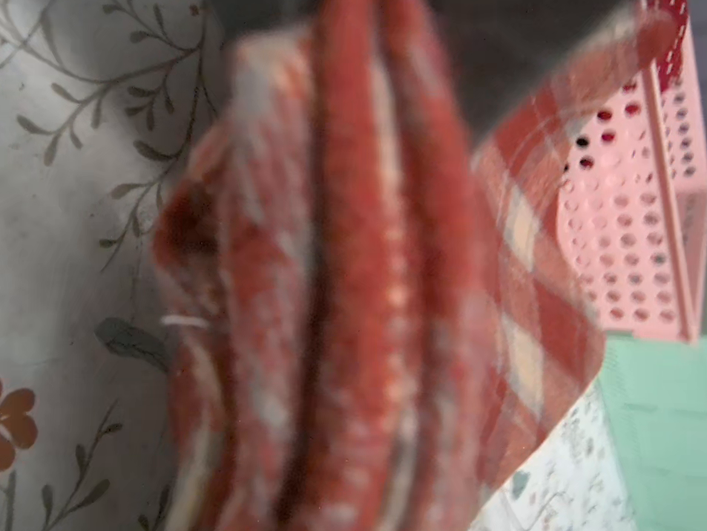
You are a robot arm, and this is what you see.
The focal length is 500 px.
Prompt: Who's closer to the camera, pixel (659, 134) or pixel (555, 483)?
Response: pixel (659, 134)

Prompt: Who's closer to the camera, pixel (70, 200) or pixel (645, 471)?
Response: pixel (70, 200)

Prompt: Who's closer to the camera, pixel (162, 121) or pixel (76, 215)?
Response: pixel (76, 215)

